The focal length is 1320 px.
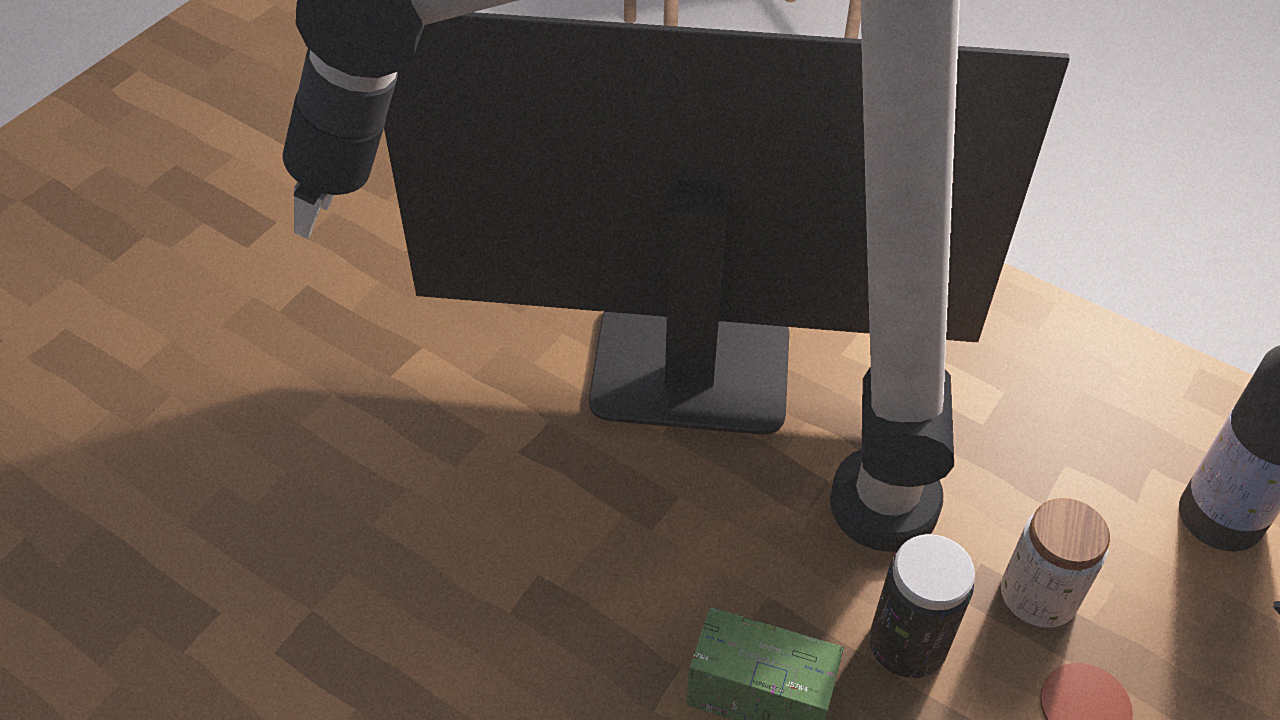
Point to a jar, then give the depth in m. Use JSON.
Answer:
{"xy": [921, 605], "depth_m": 1.162}

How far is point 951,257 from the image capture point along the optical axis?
131.7 cm

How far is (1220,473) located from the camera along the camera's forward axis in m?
1.297

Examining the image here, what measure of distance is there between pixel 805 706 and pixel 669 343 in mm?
431

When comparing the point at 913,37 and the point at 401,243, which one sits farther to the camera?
the point at 401,243

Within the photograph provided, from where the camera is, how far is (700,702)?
123.5 cm

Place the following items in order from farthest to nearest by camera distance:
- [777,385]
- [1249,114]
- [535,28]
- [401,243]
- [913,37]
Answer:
[1249,114]
[401,243]
[777,385]
[535,28]
[913,37]

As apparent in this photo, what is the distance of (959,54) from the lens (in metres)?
1.125

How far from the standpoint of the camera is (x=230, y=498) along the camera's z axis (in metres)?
1.393

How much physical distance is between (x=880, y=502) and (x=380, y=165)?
803mm

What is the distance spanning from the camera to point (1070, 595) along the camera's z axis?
1247 mm

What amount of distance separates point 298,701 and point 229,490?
0.263m

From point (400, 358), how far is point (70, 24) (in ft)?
6.356

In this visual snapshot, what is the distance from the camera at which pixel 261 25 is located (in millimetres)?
1897

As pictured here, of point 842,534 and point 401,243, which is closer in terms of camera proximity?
point 842,534

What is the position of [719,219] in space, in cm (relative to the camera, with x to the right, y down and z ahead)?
(7.7, -13.6, 127.2)

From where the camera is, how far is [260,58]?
185.0 cm

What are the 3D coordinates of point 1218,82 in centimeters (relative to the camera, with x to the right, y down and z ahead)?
(126.3, -60.6, 287.2)
